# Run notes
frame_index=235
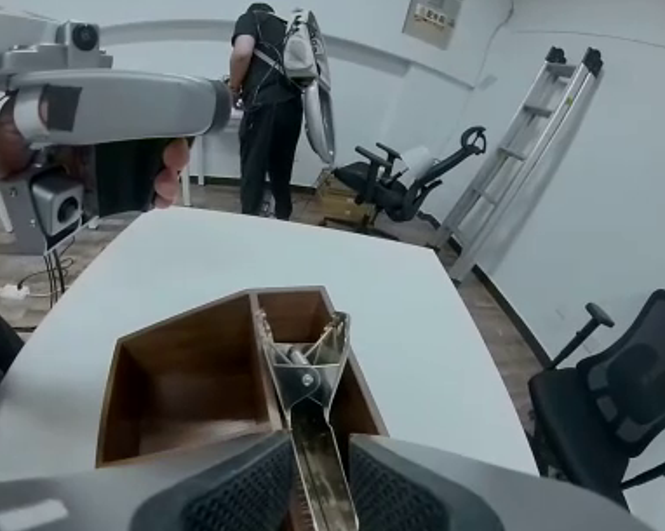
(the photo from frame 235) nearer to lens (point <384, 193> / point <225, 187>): point <384, 193>
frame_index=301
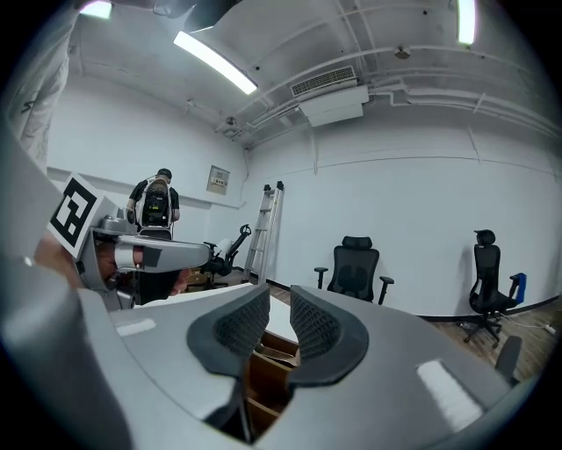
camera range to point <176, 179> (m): 6.53
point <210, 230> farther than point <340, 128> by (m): 2.18
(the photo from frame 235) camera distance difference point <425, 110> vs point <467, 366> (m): 6.83
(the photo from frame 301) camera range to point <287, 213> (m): 7.56
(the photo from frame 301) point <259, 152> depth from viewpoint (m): 9.80
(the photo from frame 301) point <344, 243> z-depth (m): 4.61
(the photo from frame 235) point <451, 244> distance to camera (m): 7.80
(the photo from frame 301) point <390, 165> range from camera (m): 4.60
